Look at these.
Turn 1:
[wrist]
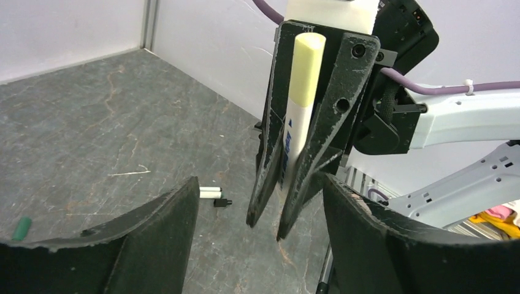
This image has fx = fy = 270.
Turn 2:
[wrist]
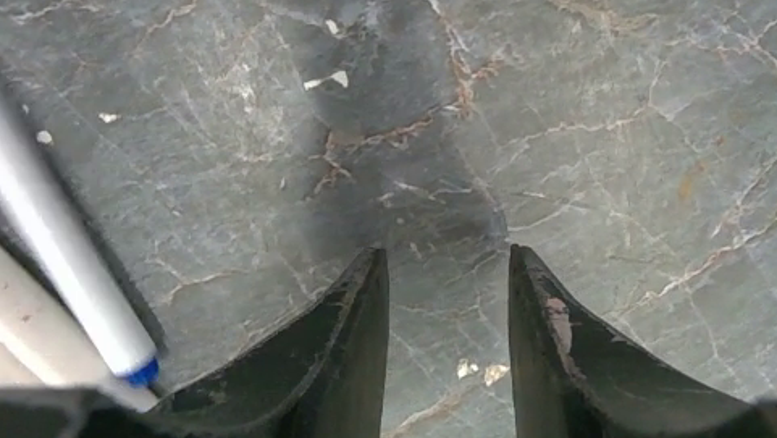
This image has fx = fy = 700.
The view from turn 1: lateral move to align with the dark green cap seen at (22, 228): Left by 0.319 m.
